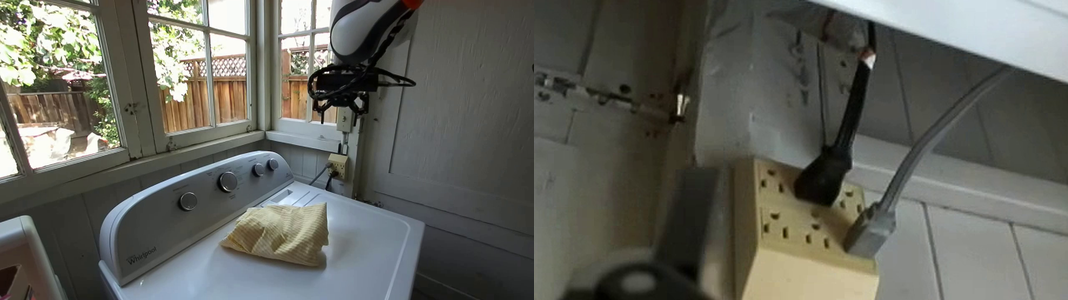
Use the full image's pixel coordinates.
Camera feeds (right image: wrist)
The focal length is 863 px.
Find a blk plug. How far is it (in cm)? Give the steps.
Location: (827, 177)
Edge pixels: (810, 202), (836, 145)
Apparent span = sqrt((836 - 810)**2 + (202 - 145)**2) = 63 px
True span ~ 4.2 cm
Distance from the camera = focal length * true span / apparent span = 863 * 4.2 / 63 = 57.5 cm
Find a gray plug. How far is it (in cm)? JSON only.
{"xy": [869, 231], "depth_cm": 52.6}
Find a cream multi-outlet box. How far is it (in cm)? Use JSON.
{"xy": [808, 281], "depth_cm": 51.9}
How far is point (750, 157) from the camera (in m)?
0.577
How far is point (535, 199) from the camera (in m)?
0.595
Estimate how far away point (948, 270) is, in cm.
68.3
